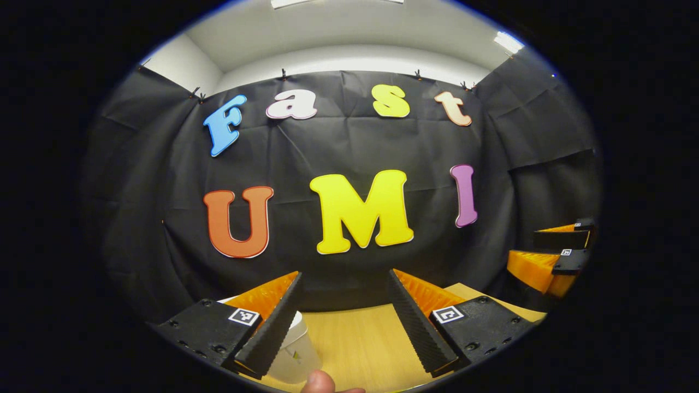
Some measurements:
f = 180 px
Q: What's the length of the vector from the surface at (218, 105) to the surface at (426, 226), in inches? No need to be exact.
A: about 47 in
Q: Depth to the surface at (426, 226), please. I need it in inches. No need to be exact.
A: about 23 in
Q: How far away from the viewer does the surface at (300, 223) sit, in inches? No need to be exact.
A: about 23 in
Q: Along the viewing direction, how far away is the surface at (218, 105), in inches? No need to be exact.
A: about 23 in
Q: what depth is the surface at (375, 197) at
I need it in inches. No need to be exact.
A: about 24 in
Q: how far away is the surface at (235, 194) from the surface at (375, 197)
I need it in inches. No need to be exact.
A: about 21 in
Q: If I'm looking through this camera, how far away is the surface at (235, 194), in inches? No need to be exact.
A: about 22 in
